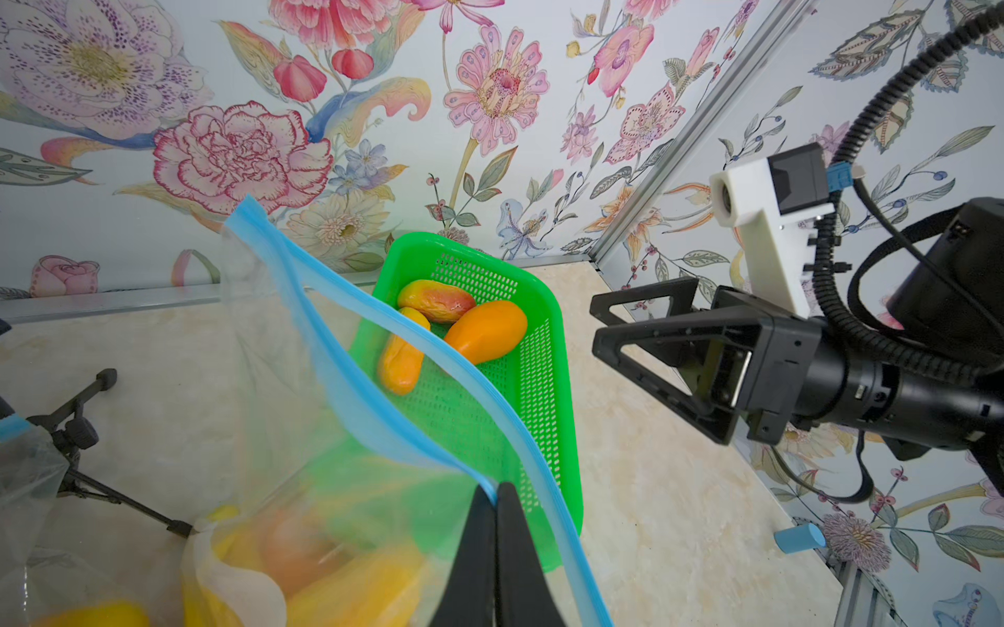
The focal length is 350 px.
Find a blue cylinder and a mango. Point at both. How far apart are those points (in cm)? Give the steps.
Blue cylinder: pixel (800, 538), depth ≈ 55.2 cm
Mango: pixel (437, 299), depth ≈ 49.5 cm
Gap in the image plane ≈ 66.3 cm
Depth gap = 55.2 - 49.5 = 5.7 cm
Distance = √(gap in the image plane² + depth gap²) = √(66.3² + 5.7²) = 66.5 cm
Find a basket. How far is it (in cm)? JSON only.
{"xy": [527, 375], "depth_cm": 50.7}
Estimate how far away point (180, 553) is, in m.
0.287
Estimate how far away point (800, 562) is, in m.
0.570
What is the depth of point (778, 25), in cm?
60.9
